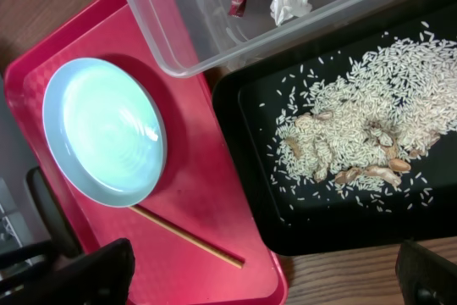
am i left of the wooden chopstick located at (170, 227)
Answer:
No
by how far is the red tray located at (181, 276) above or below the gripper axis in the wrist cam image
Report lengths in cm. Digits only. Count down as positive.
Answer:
24.7
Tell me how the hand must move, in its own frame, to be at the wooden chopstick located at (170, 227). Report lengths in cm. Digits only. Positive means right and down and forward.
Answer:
-12.6, 16.9, 21.4
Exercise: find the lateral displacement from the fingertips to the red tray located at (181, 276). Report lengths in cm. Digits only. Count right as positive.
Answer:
-11.8
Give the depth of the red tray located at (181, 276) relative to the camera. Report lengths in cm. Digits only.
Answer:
38.3
